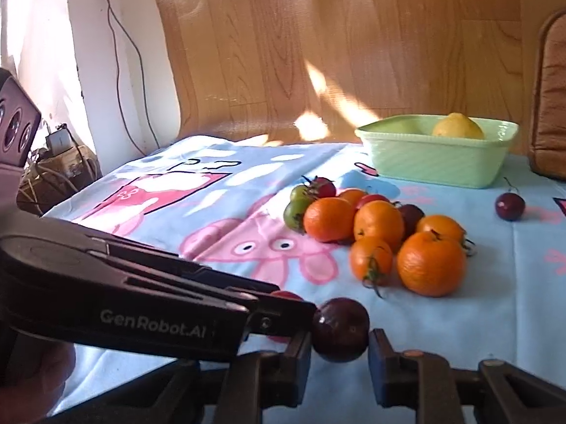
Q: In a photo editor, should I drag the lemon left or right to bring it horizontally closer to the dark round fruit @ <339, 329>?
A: Left
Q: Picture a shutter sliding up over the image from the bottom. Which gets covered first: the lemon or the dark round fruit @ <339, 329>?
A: The dark round fruit
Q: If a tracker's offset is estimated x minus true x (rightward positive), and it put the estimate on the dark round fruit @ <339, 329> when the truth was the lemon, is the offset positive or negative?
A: Negative
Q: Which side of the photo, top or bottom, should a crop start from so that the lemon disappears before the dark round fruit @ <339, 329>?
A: Top
